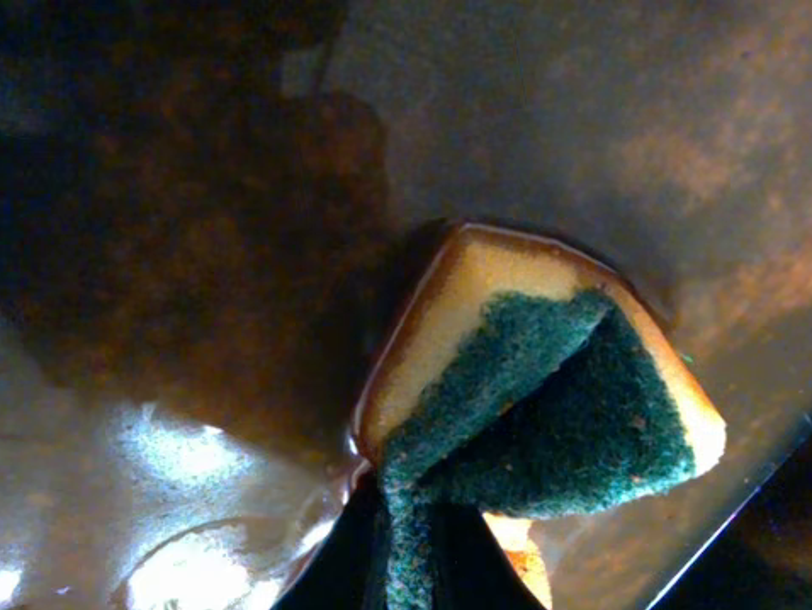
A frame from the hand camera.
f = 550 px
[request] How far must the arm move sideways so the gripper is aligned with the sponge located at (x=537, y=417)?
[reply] Measured left/right from the fingertips, the sponge located at (x=537, y=417) sits 22 millimeters right.
